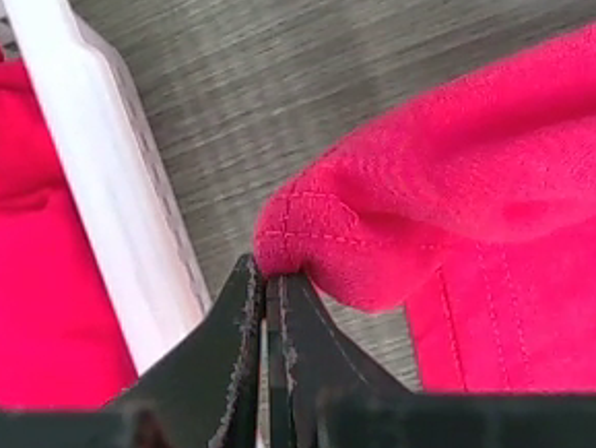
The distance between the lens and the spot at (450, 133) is 19.2cm.
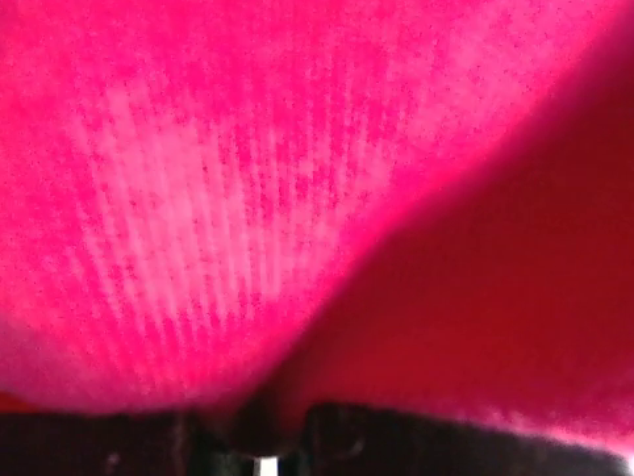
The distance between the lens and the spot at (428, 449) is 3.3cm.
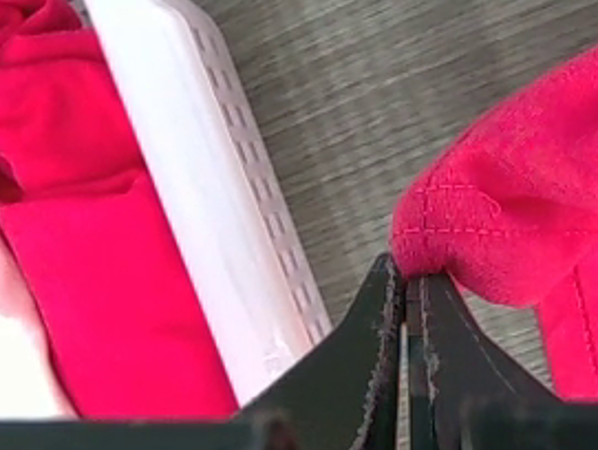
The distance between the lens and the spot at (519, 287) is 17.1cm.
